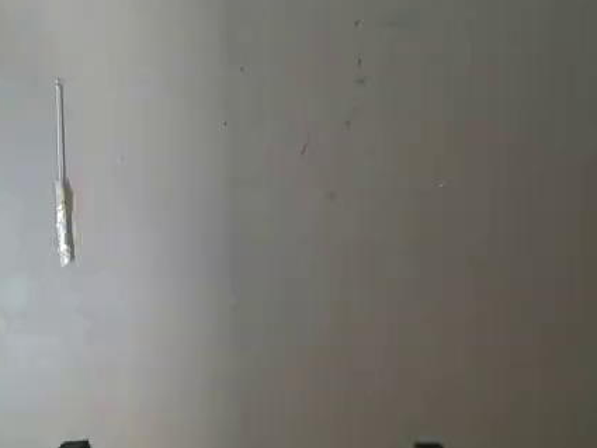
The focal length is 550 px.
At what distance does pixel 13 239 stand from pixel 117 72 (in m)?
0.217

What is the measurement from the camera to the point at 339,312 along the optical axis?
0.577 meters

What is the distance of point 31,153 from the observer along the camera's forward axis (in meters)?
0.579

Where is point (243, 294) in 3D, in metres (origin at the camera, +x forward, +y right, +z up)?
(0.581, -0.059, -0.076)

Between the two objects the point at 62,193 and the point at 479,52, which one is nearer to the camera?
the point at 479,52

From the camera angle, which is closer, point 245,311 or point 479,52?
point 479,52

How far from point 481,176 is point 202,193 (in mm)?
284

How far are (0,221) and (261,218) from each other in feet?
0.952

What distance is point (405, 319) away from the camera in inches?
22.57

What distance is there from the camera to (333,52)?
0.548 metres

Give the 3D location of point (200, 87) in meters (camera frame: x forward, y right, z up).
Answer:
(0.560, -0.100, 0.138)

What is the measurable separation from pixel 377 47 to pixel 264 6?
118 mm

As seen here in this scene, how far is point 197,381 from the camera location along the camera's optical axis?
23.46 inches

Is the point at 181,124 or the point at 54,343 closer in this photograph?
the point at 181,124

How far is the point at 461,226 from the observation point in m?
0.559

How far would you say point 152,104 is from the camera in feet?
1.855

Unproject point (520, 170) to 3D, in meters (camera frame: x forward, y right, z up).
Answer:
(0.550, 0.221, 0.053)

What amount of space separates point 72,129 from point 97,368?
0.265 m

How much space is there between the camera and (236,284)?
0.581 m

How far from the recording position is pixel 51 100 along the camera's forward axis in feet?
1.876

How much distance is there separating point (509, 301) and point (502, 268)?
1.39 inches
